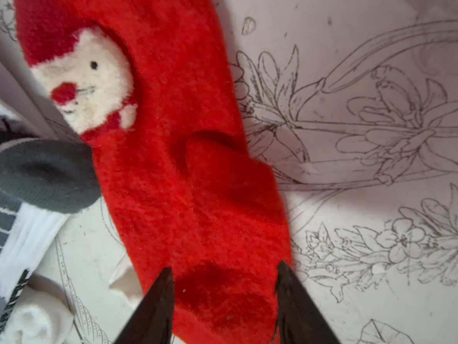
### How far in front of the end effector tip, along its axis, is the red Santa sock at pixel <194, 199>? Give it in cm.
3.0cm ahead.

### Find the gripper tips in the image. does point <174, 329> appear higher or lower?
Point <174, 329> is lower in the image.

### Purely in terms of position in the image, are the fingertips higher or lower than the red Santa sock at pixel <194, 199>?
The fingertips are lower in the image.

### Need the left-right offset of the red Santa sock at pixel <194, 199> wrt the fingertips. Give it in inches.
Maybe 0.6in left.

